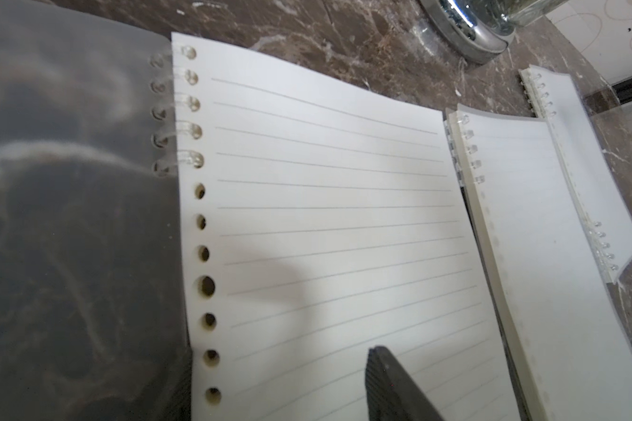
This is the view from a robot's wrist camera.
- How far ahead, along the approach direction, is the page located at (333,263) from the gripper fingers?
- Depth-wise, along the approach, the page located at (333,263) lies in front of the fingers by 4 cm.
- Is the page located at (333,263) on the gripper's line, within 1 cm? True or false?
- false
